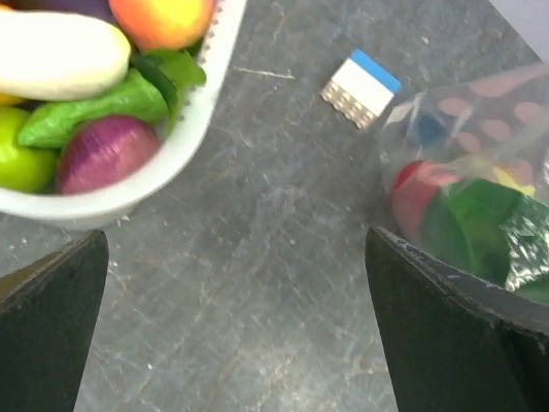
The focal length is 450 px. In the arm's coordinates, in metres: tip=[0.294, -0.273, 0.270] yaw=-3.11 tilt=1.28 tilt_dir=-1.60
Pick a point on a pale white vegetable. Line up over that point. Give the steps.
Pale white vegetable: at (46, 56)
Spot straight below the gripper: (172, 316)
Error right in the image ≈ -0.099 m
Error up in the image ≈ 0.144 m
Image right, in the arm's axes = (cos(yaw), sin(yaw)) = (cos(-3.11), sin(-3.11)) = (-1.000, -0.032)
Image up, in the arm's axes = (-sin(yaw), cos(yaw)) = (0.032, -1.000)
Move = error right × image right + error up × image up = -0.099 × (-1.000, -0.032) + 0.144 × (0.032, -1.000) = (0.104, -0.141) m
New position = tip + move = (0.294, -0.273) + (0.104, -0.141) = (0.398, -0.414) m
Distance to move = √(0.104² + (-0.141)²) = 0.175 m
Already lined up (within 0.02 m)? 0.175 ≥ 0.02, so no
